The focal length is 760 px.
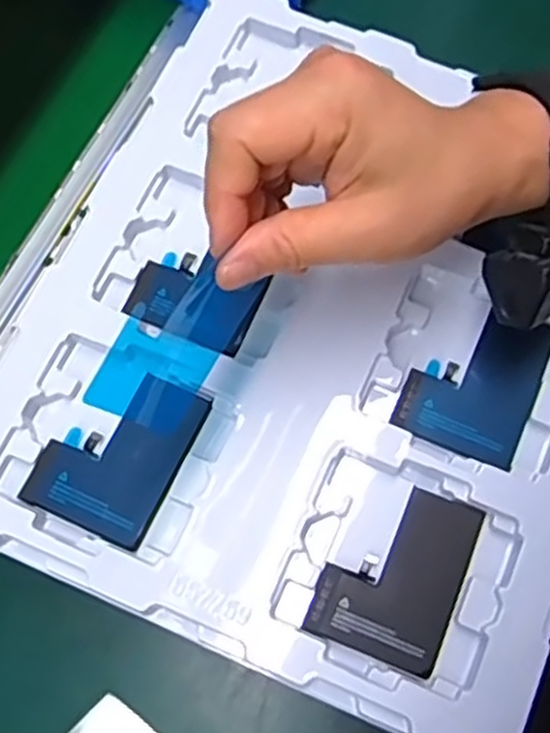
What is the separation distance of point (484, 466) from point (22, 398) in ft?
0.701

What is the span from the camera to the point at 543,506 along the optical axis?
32.4 centimetres

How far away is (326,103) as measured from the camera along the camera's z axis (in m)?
0.249

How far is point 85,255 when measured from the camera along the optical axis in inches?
14.75

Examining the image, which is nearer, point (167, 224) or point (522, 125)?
point (522, 125)

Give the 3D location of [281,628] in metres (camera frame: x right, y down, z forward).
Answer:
(0.003, 0.111, 0.317)

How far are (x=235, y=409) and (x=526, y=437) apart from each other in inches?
5.34

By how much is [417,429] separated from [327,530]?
0.062 meters

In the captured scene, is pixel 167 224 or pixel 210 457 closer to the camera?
pixel 210 457

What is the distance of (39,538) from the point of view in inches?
13.18

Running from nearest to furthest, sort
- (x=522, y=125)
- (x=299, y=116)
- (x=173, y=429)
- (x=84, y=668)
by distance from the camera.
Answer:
(x=299, y=116) → (x=522, y=125) → (x=173, y=429) → (x=84, y=668)

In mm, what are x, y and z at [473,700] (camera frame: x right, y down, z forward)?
(82, 138, 302)

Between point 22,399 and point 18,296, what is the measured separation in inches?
5.61

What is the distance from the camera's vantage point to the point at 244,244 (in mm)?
270

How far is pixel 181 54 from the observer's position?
1.358ft

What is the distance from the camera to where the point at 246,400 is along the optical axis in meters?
0.350

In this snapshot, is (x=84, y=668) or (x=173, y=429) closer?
(x=173, y=429)

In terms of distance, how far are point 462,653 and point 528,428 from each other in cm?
10.6

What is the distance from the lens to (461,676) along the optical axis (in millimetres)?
307

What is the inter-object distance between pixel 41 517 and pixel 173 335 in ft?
0.336

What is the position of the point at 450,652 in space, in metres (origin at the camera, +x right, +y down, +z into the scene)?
(0.075, 0.122, 0.314)

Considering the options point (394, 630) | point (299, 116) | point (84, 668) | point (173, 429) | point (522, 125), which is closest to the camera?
point (299, 116)

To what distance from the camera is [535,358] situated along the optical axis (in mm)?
358
